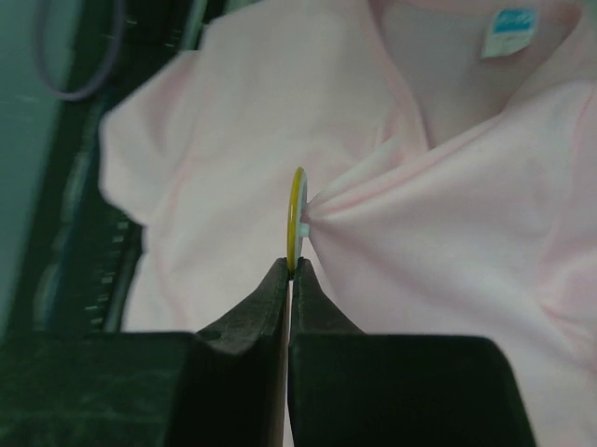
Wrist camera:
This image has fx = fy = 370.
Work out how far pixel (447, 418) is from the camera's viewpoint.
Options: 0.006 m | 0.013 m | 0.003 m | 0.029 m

0.029 m

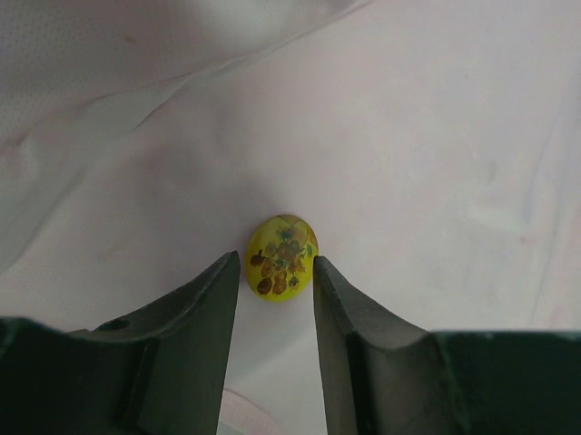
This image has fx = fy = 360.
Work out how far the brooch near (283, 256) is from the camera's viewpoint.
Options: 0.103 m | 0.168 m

0.168 m

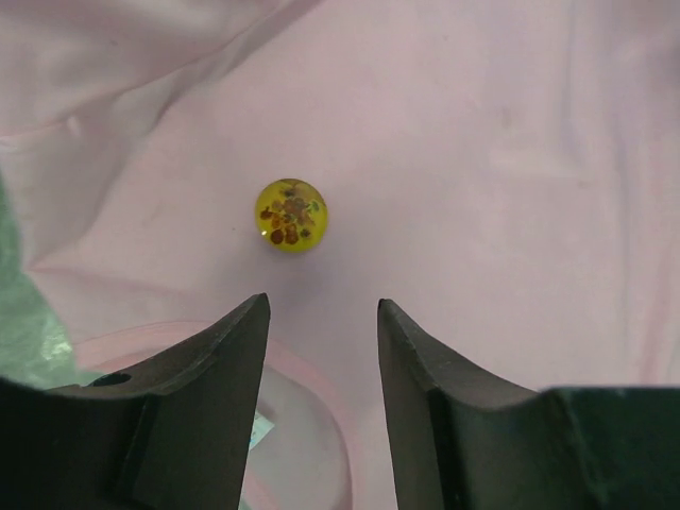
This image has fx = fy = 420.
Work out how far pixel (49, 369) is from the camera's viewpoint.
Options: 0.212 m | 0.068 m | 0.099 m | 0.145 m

0.212 m

